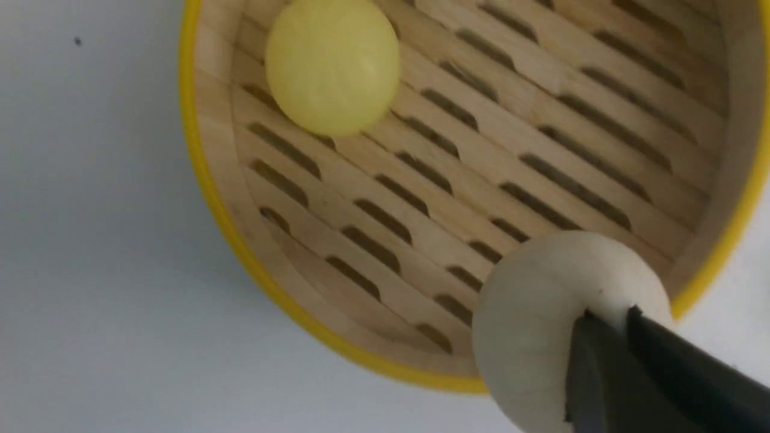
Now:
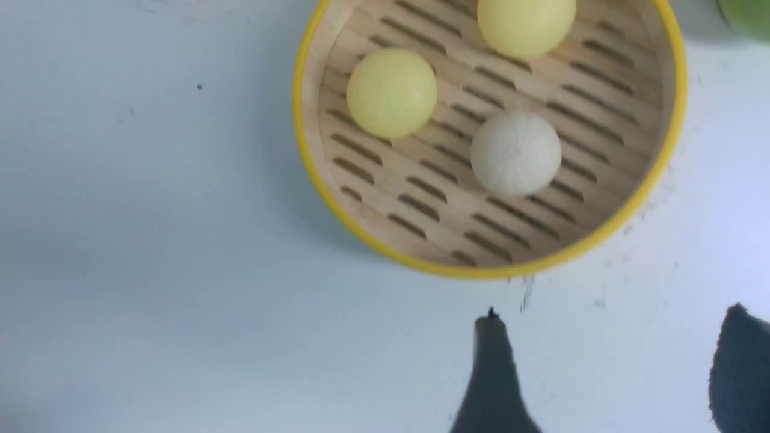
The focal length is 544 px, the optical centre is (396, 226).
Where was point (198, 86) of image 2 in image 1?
[77, 42]
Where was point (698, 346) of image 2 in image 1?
out of view
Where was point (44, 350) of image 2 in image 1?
out of view
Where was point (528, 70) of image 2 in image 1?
[533, 39]
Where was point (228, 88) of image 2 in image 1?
[120, 44]
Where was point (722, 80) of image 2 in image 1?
out of view
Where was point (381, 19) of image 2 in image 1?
out of view
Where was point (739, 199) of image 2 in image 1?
out of view
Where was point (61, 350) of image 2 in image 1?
out of view
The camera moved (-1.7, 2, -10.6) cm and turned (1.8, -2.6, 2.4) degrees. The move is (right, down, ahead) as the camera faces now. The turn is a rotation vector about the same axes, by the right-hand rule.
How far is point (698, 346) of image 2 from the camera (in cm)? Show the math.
Match in image 1: out of view, so can't triangulate
Estimated depth ≈ 34.4 cm
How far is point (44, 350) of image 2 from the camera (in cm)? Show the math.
Match in image 1: out of view, so can't triangulate
Estimated depth ≈ 49.2 cm
